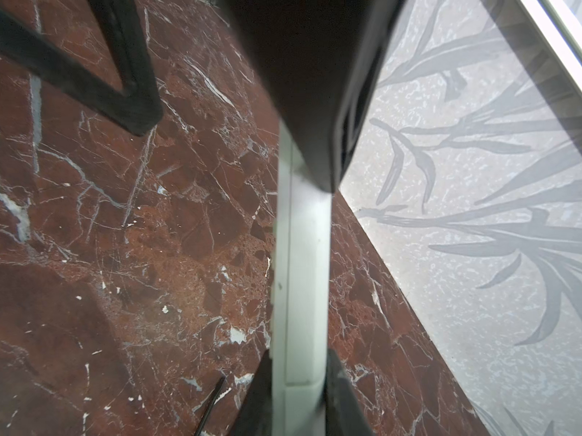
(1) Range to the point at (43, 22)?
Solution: I'd estimate 0.282 metres.
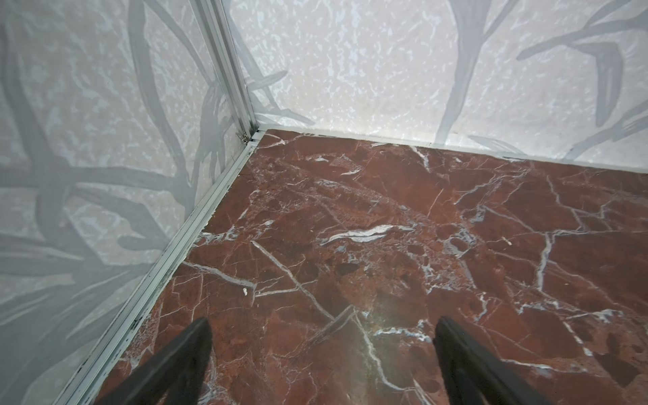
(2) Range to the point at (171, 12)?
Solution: I'd estimate 0.312 metres.
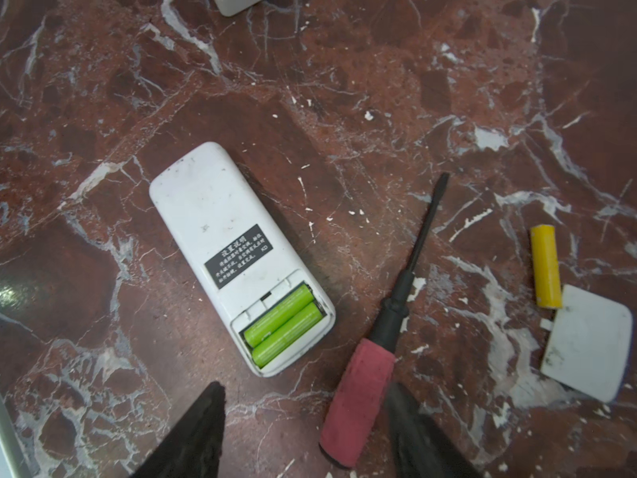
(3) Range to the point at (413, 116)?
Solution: I'd estimate 0.187 metres.
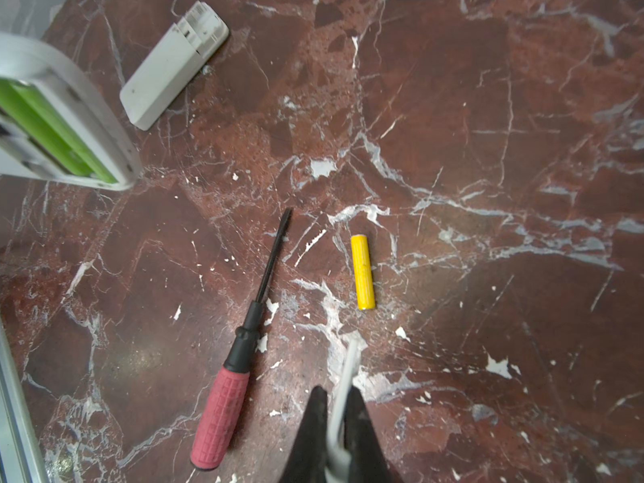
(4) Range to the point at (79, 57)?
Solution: I'd estimate 0.382 metres.
